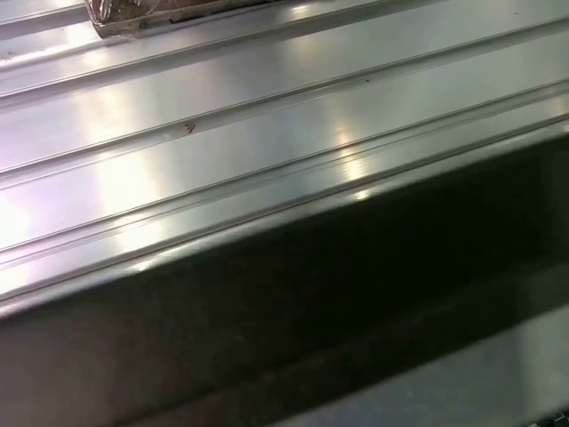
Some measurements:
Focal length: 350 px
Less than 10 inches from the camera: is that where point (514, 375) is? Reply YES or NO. YES
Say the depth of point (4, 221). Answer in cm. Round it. 18 centimetres
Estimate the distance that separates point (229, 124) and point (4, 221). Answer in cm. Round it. 13 centimetres
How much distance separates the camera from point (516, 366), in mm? 185 millimetres
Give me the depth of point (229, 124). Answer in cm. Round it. 20 centimetres
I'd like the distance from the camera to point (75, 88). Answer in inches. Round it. 8 inches
